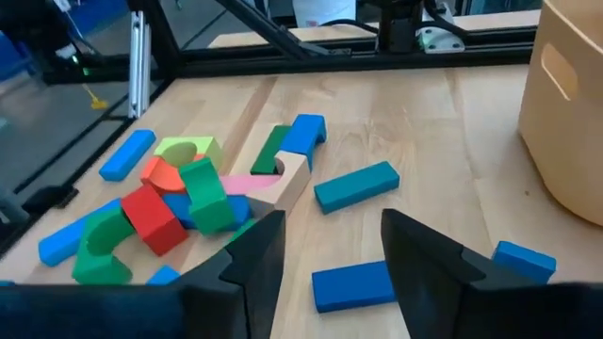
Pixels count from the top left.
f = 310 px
Is the green block near (265, 165) less than 280mm from the gripper's fingertips? True or false?
True

